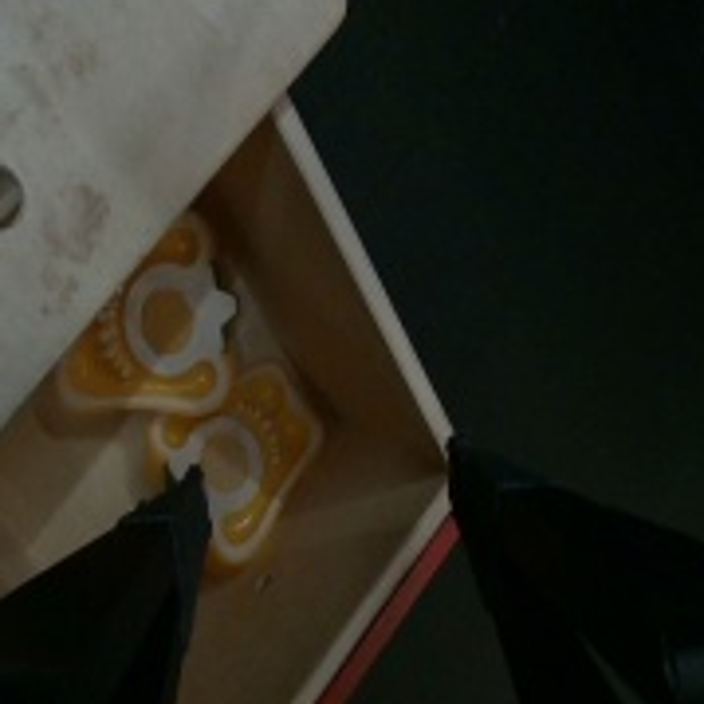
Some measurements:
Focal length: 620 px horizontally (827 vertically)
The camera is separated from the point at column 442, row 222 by 0.286 m.
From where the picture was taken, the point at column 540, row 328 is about 0.312 m away.
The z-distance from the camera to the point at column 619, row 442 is 0.336 m.
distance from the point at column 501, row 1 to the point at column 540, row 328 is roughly 0.117 m
